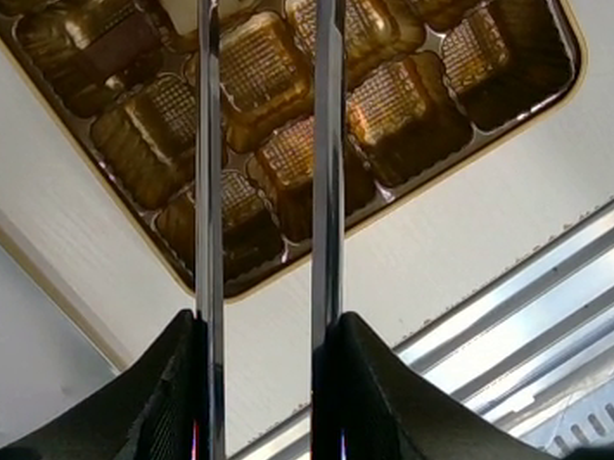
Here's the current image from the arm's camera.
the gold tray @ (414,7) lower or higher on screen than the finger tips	Higher.
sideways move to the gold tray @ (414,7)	5 cm to the right.
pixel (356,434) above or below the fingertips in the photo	Below.
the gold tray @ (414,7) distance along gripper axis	15 cm.
